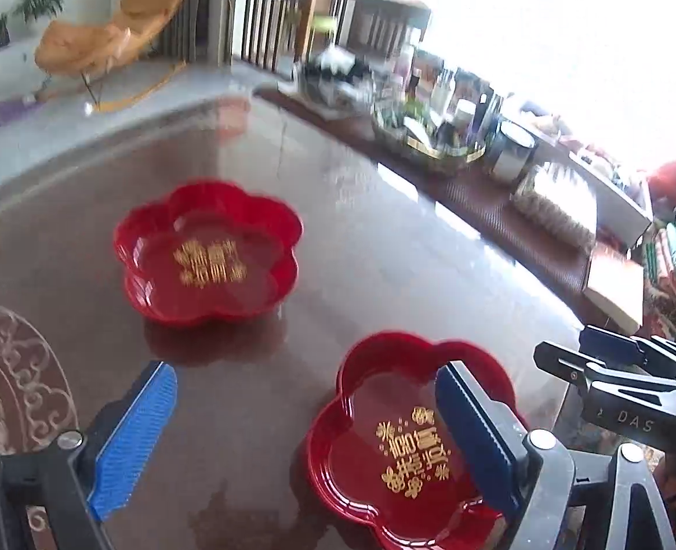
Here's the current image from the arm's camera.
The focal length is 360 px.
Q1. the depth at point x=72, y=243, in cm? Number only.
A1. 31.2

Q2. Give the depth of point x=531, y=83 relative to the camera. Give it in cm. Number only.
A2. 225.9

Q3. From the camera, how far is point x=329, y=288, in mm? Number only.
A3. 353

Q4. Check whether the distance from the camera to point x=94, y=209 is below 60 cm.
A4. yes

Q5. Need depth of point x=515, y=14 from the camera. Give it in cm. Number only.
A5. 200.9

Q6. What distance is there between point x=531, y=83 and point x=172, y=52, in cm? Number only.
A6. 274.2

